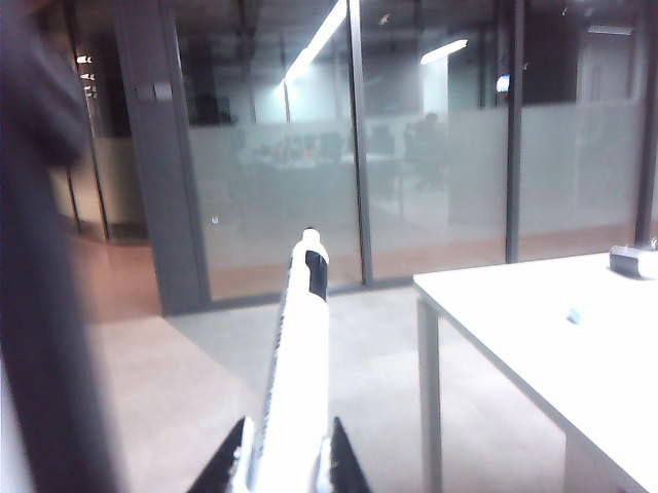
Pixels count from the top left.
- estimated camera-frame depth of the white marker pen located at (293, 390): 4.1 inches
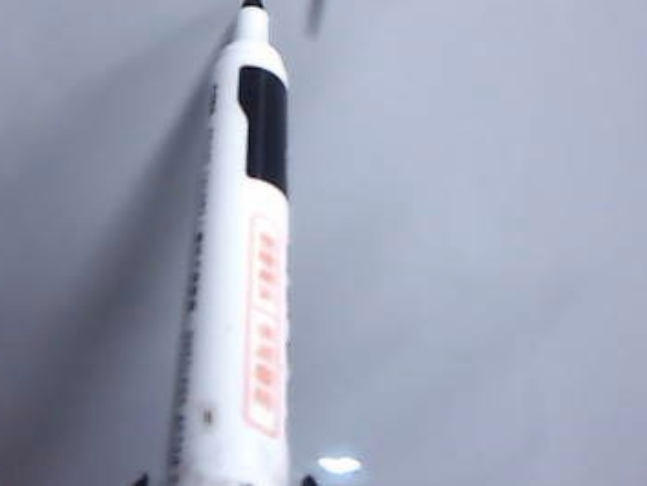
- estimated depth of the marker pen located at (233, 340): 4.2 inches
